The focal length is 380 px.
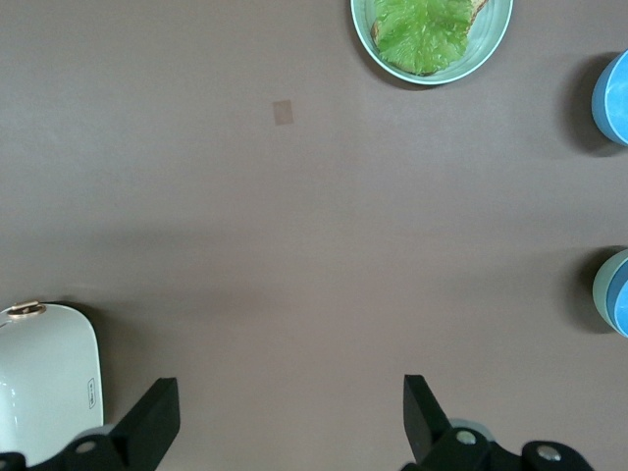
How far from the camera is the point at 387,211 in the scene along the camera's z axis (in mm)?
521

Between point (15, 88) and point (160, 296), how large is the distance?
317 mm

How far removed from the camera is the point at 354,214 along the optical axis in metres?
0.519

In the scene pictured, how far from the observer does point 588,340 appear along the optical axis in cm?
57.0

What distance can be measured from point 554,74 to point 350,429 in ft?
1.898

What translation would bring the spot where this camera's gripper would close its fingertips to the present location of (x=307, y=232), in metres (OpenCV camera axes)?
(-0.003, -0.073, 0.357)

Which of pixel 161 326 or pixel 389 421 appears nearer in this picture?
pixel 161 326

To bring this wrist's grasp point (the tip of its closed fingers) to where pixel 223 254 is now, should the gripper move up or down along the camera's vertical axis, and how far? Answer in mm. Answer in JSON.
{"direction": "up", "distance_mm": 42}

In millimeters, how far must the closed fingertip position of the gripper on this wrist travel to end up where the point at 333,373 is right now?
420

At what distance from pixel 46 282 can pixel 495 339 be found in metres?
0.644

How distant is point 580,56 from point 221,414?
0.705 meters

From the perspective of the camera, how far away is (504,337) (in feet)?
1.843

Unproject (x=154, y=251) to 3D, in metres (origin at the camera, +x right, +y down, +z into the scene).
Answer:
(-0.221, 0.016, 0.516)

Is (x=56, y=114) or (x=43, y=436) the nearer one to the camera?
(x=43, y=436)

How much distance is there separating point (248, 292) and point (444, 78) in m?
0.379

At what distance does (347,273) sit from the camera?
53.4 centimetres

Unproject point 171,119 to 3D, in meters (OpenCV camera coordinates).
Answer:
(-0.188, -0.155, 0.487)

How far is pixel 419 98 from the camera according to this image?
0.496m

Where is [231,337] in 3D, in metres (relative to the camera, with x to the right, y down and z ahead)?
(-0.123, 0.139, 0.544)

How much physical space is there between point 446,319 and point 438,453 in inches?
19.16

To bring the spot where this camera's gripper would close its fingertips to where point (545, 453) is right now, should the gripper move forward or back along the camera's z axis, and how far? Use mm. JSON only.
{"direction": "back", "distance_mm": 71}

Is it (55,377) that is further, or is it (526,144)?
(526,144)

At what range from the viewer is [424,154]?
0.509 m

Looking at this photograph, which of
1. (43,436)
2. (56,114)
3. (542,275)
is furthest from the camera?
(542,275)

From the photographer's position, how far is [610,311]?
0.499m

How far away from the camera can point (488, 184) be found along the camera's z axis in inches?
20.47

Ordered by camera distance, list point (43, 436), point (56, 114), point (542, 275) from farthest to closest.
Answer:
point (542, 275)
point (56, 114)
point (43, 436)
